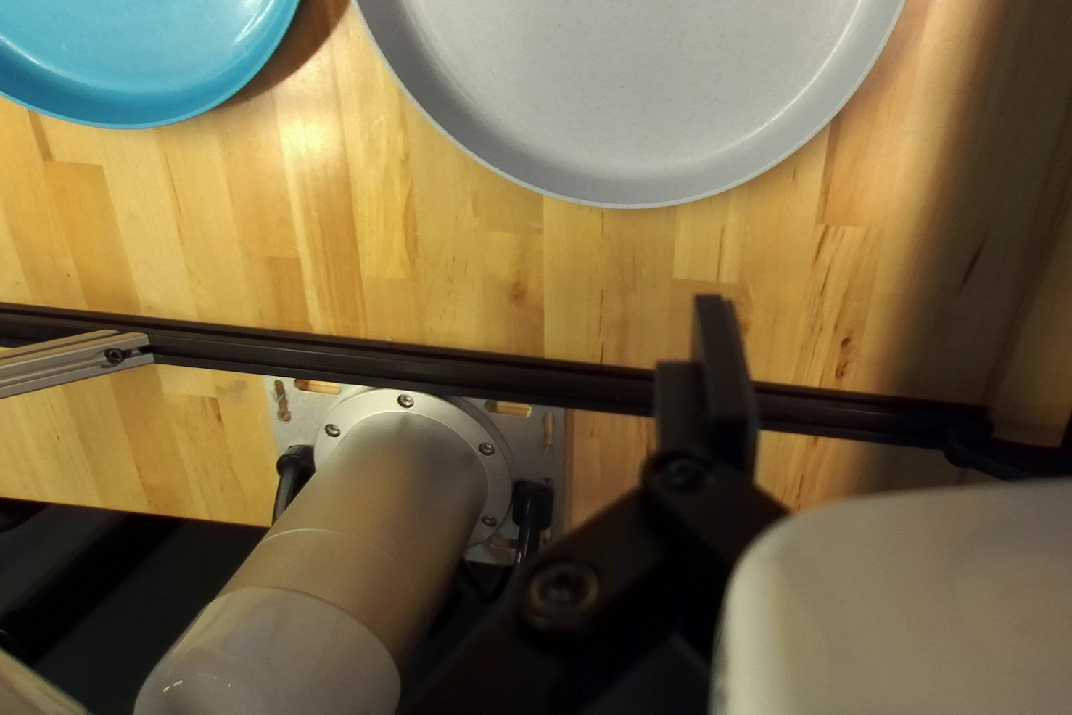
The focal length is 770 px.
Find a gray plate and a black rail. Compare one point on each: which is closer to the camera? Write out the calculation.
Gray plate: pixel (629, 189), depth ≈ 38.3 cm
Black rail: pixel (528, 369), depth ≈ 44.2 cm
Comparison: 38.3 < 44.2
Answer: gray plate
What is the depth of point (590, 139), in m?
0.382
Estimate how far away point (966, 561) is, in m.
0.071
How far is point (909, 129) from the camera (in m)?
0.367
